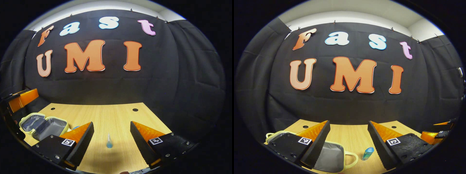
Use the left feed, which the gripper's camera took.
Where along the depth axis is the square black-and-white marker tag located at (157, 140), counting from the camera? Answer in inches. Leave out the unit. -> 2.5
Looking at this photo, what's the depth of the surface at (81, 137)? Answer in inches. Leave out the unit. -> 3.1
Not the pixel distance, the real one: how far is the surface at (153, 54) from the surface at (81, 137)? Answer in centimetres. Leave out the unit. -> 82.8
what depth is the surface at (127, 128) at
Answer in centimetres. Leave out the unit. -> 42.3
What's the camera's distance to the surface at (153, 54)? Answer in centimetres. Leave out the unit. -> 63.7
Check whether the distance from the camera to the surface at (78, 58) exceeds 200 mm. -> yes
